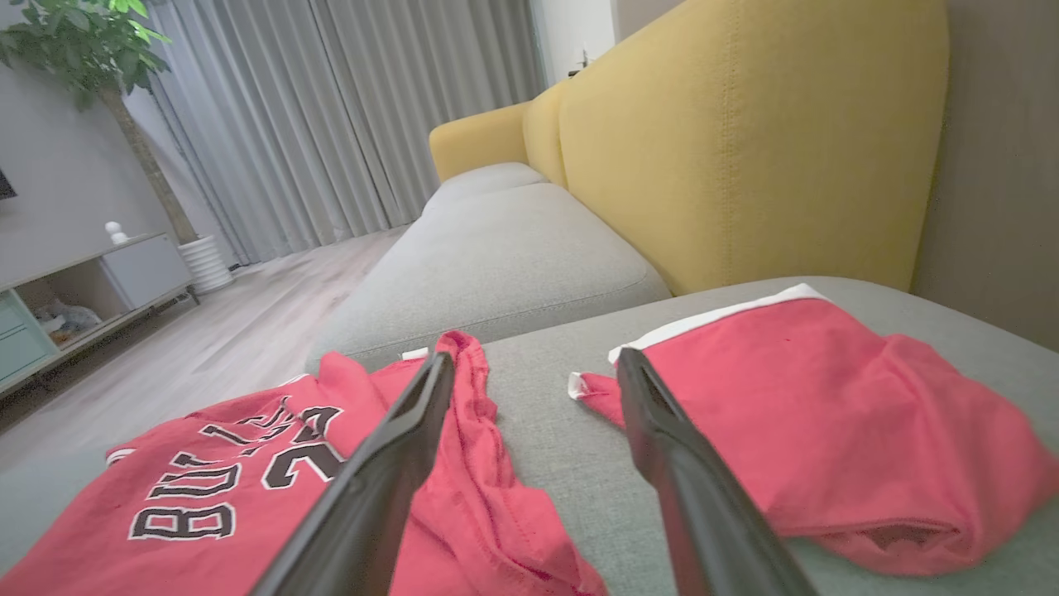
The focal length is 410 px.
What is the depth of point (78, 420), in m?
1.412
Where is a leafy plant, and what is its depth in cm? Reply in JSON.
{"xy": [101, 27], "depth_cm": 217.0}
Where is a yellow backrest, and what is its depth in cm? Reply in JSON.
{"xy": [751, 118], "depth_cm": 45.3}
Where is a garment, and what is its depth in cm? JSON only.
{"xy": [891, 464], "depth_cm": 17.0}
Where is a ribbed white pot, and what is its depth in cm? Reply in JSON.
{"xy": [200, 253], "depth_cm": 270.3}
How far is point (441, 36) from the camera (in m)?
3.004
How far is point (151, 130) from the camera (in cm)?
285.5
